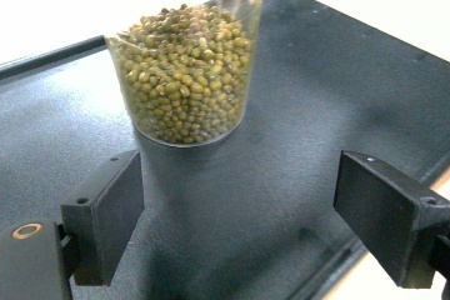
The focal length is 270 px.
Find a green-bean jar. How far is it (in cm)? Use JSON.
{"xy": [183, 53], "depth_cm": 10.1}
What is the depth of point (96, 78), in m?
0.168
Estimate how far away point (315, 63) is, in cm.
18.0
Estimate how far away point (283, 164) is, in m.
0.131
